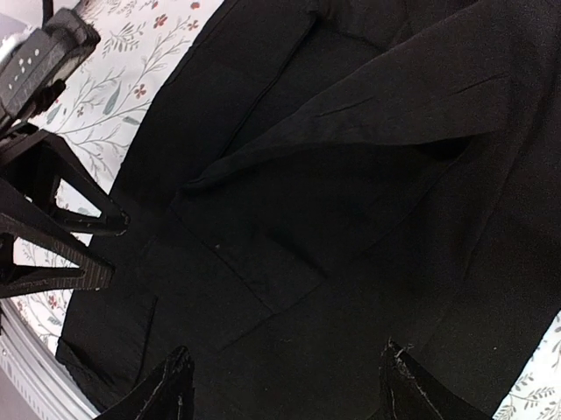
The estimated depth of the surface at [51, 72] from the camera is 9.1cm.
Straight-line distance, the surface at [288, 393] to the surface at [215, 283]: 9.0cm.
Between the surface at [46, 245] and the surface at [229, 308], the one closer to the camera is the surface at [46, 245].
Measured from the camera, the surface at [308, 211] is 18.0cm away.
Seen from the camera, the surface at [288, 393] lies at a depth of 17.2cm.
